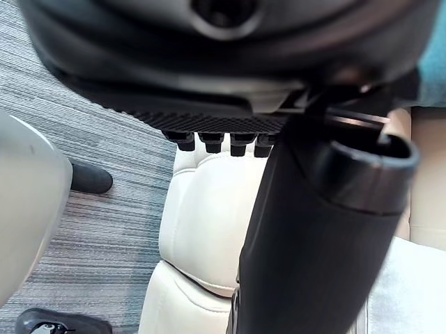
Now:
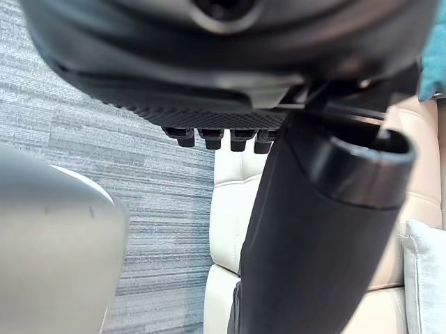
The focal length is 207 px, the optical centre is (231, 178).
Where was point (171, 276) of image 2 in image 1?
[114, 269]
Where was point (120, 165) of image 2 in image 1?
[70, 142]
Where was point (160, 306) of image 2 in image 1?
[97, 301]
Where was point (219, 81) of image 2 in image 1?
moved
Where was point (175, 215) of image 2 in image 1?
[127, 203]
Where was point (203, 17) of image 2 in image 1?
moved
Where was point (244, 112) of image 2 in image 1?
on the gripper
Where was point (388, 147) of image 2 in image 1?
on the gripper
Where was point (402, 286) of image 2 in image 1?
hidden
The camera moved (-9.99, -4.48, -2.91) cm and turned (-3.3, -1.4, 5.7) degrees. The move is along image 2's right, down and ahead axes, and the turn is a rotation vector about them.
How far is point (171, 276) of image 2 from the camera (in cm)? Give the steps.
Same point in image 1: (114, 269)
Lens distortion: small
Without the rotation = (114, 269) rotated by (3.3, 1.4, -5.7) degrees = (132, 264)
Disparity in x = 132 - 171 = -39 px
Pixels from centre = 132 - 231 = -99 px
Depth = (focal length × move right - pixels from centre × move ahead) / disparity = (207 × (-9.99) - (-99) × (-2.91)) / (-39) = (-2067.93 - 288.09) / (-39) = -2356.02 / (-39) = 60.4 cm
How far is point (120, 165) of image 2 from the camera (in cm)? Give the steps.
Same point in image 1: (70, 142)
Lens distortion: small
Without the rotation = (70, 142) rotated by (3.3, 1.4, -5.7) degrees = (73, 146)
Disparity in x = 73 - 120 = -47 px
Pixels from centre = 73 - 231 = -158 px
Depth = (focal length × move right - pixels from centre × move ahead) / disparity = (207 × (-9.99) - (-158) × (-2.91)) / (-47) = (-2067.93 - 459.78) / (-47) = -2527.71 / (-47) = 53.8 cm
